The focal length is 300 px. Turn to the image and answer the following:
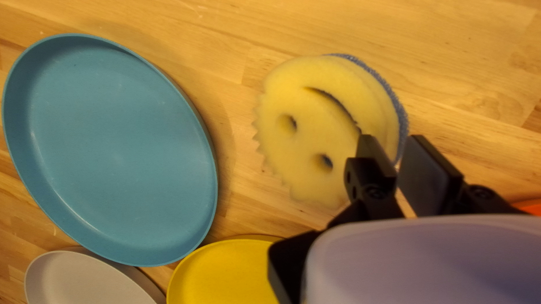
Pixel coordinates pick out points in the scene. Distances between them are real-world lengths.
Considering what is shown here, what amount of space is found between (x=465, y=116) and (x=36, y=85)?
398 millimetres

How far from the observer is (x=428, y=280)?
0.209 feet

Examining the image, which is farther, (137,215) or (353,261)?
(137,215)

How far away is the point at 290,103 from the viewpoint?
224 mm

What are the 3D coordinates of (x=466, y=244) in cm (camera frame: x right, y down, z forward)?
(4.7, 2.1, 7.1)

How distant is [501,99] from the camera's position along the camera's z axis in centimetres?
20.8

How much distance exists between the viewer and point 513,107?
0.681 ft

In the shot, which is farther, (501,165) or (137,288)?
(137,288)

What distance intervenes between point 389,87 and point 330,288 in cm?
19.6

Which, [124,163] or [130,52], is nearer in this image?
[130,52]

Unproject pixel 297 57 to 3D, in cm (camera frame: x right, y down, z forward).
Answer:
(2.1, -7.9, 23.6)

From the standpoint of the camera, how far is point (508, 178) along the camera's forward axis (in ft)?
0.42

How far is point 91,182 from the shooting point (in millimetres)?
346

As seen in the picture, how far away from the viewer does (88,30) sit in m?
0.28

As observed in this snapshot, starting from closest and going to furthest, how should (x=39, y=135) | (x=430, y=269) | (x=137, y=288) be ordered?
1. (x=430, y=269)
2. (x=39, y=135)
3. (x=137, y=288)

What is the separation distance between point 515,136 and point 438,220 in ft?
0.63

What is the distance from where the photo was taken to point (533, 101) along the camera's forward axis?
20.3cm

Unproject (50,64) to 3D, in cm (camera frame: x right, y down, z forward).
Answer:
(-21.9, -9.2, 29.9)

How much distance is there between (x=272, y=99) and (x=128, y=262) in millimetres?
263

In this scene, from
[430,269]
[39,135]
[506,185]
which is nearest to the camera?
[430,269]

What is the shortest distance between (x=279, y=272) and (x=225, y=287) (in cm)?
1.7

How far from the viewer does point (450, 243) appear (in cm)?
7.2

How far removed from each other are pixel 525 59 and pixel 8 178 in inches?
21.68
